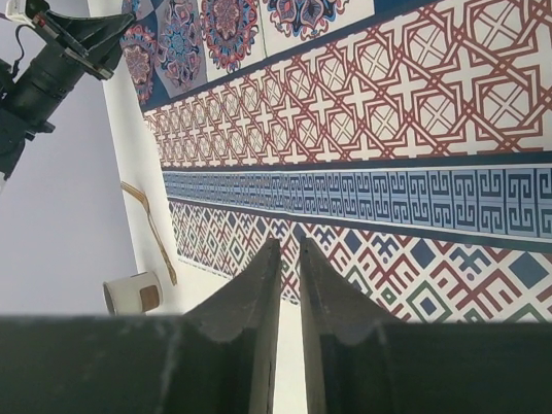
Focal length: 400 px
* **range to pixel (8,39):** 0.750 m.
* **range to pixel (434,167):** 0.229 m.
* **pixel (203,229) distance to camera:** 0.520 m.
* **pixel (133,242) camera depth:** 0.824 m.
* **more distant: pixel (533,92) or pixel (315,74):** Pixel (315,74).
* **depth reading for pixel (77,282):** 0.850 m.
